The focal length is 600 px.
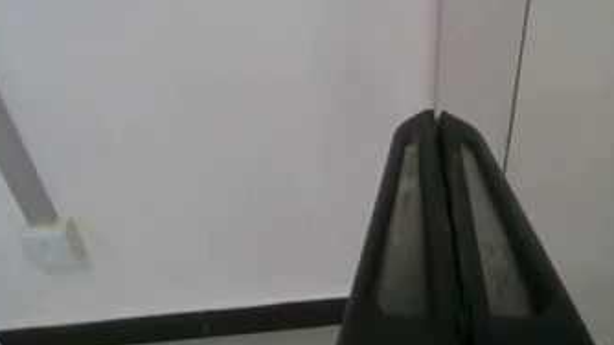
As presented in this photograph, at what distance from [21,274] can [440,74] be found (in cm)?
67.5

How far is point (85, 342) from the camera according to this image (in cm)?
103.1

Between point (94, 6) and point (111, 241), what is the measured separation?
1.179ft

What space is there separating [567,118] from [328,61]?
0.34m

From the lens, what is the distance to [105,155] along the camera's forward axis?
803 mm

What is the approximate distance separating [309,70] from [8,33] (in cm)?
33.1

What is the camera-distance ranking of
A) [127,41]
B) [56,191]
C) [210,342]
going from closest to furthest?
[127,41], [56,191], [210,342]

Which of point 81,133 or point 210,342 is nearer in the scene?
point 81,133

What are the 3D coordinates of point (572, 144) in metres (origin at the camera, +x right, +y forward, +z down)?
(0.217, 0.465, -0.023)

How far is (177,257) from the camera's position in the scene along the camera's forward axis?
36.50 inches

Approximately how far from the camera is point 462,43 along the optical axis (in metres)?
0.57

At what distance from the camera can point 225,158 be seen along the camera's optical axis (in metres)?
0.81

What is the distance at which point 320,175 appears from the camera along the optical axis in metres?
0.83

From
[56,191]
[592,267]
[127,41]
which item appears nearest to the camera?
[592,267]

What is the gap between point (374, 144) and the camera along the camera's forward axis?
79.8 cm

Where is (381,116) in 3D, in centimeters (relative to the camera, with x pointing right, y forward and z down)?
(9.8, 77.2, -7.3)

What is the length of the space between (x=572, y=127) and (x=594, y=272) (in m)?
0.21

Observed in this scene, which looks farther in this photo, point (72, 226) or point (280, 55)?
point (72, 226)

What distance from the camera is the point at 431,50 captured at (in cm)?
71.3

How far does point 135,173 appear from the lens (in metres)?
0.82

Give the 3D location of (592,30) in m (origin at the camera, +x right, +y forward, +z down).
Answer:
(0.203, 0.401, -0.102)

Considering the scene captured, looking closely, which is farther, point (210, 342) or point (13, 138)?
point (210, 342)

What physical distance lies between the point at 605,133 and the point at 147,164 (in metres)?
0.57
